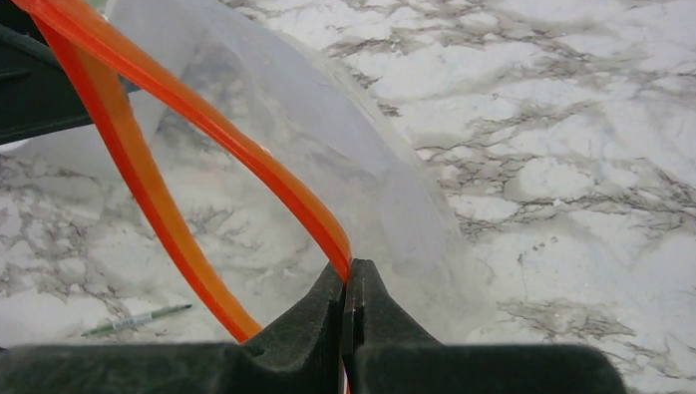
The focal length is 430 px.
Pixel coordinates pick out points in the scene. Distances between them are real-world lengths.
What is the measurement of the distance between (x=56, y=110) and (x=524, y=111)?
403 mm

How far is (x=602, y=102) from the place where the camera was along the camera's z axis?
0.423 metres

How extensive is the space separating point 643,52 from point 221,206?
480mm

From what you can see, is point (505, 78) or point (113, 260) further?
point (113, 260)

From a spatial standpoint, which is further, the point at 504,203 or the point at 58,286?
the point at 58,286

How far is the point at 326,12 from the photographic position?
56.3 centimetres

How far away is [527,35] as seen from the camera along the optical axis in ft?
1.552

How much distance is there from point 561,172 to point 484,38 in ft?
0.594

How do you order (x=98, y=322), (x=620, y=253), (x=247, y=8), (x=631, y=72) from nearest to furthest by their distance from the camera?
(x=620, y=253) < (x=631, y=72) < (x=98, y=322) < (x=247, y=8)

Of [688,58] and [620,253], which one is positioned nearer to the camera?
[620,253]

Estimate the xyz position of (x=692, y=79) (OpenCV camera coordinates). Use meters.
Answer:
(0.338, -0.116, 0.406)

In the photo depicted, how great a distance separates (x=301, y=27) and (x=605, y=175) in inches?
15.70

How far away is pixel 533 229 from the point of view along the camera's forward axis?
1.303 ft

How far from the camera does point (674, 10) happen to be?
0.437 m

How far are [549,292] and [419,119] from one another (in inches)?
8.73

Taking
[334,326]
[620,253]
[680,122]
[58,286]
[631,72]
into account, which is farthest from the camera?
[58,286]

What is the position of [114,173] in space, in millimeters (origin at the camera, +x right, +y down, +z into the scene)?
(-275, -28, 524)

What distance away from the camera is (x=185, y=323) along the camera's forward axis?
0.462 metres

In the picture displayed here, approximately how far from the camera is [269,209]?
1.581 ft

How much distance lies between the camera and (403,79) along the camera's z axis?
0.496 metres

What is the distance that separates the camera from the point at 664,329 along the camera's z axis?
0.339 metres

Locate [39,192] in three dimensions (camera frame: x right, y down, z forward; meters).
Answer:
(-0.405, -0.006, 0.587)

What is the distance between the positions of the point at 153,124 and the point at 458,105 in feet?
1.223
